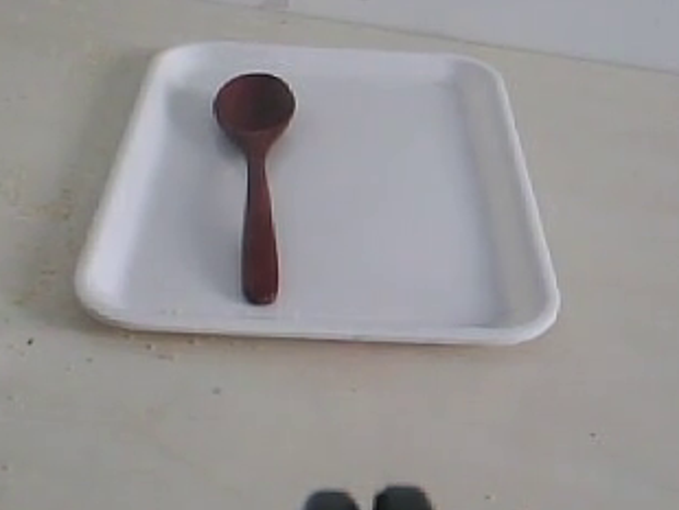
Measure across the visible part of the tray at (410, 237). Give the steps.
True span ≈ 19.3 cm
Opposite edges: (108, 182), (535, 203)
Span in the image = √((535 - 108)² + (203 - 182)²) = 428 px
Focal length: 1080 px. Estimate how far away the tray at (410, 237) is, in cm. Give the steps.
Distance = focal length · true span / span in the image = 1080 · 19.3 / 428 = 48.7 cm
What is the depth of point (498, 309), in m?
0.444
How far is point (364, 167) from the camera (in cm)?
53.0
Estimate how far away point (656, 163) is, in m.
0.556
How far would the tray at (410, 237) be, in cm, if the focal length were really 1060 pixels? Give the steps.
Distance = focal length · true span / span in the image = 1060 · 19.3 / 428 = 47.8 cm
